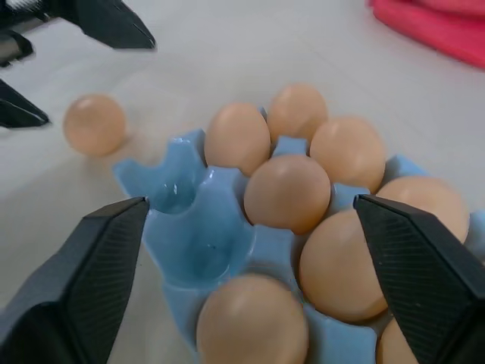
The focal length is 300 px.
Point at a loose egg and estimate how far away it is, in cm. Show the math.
Location: (94, 125)
Edge pixels: (87, 94), (102, 157)
Size in pixels = sqrt((102 - 87)^2 + (157 - 94)^2) = 65 px
True size: about 4.6 cm
Distance = focal length * true size / size in pixels = 300 * 4.6 / 65 = 21.2 cm
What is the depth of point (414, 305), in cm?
7.0
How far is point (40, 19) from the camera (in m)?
0.181
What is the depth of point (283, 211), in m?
0.150
